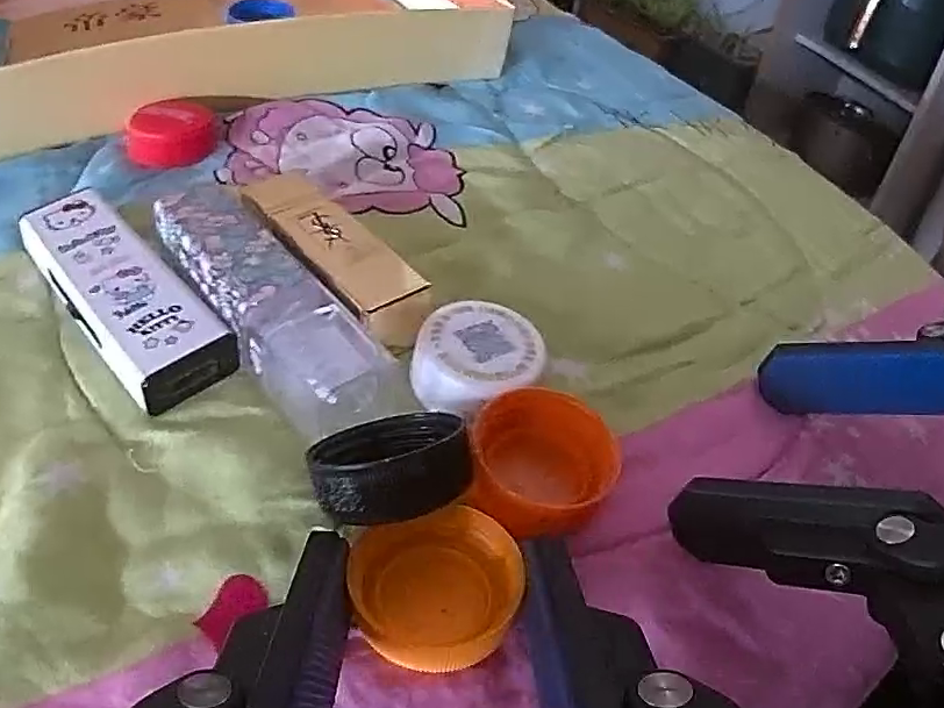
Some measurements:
- If a zoomed-in crop is centered on the white round lid and I want it on the red cap at (171, 133) instead, which way do I slide the crop, left or right?
- Left
- After a horizontal flip of the picture, would the black ribbed screw cap at (388, 466) sit further to the right or left than the red cap at (171, 133)?
- Left
- After turning this image 90 degrees to the right, is the shallow orange-edged cardboard tray at (130, 76) in the bottom or top half?
- Top
